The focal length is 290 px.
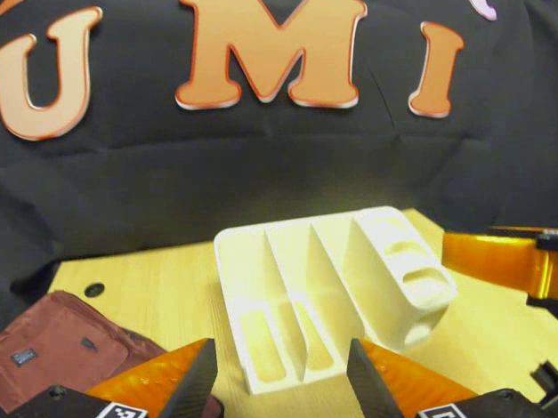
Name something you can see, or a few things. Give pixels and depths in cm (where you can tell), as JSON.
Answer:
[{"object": "white bookshelf", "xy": [331, 290]}, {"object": "dark red schoolbag", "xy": [64, 348], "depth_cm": 30.5}]

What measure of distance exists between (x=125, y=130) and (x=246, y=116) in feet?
0.816

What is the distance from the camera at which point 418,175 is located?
80.9 cm

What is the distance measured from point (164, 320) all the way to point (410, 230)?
52.0 centimetres

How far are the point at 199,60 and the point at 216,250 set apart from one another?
39.1 cm

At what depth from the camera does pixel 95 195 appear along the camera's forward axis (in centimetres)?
56.0

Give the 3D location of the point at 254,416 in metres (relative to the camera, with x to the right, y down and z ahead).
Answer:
(-0.036, 0.339, 0.307)

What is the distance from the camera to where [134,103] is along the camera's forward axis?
1.518 feet

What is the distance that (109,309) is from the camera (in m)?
0.510

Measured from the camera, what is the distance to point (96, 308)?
20.00 inches

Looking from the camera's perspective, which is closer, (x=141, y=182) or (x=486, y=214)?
(x=141, y=182)

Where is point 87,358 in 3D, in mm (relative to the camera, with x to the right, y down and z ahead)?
(-295, 252, 304)

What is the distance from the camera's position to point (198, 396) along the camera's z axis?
0.097 meters

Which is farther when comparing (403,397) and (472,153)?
(472,153)

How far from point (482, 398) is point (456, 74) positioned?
0.869 metres

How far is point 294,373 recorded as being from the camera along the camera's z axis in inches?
14.93

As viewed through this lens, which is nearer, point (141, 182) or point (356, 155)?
point (141, 182)

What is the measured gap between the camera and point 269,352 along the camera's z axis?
41.6cm
